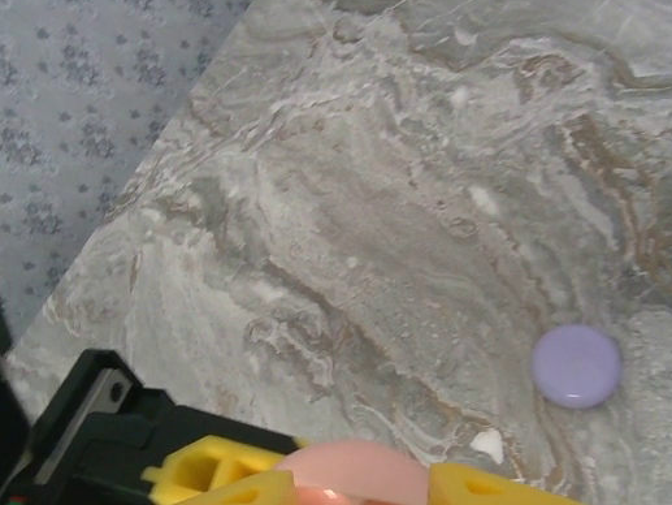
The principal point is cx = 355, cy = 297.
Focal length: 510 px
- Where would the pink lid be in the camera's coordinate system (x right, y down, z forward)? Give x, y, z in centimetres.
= (0.0, 3.9, 11.1)
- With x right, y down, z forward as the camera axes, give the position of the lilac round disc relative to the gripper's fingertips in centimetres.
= (12.6, 0.4, 19.7)
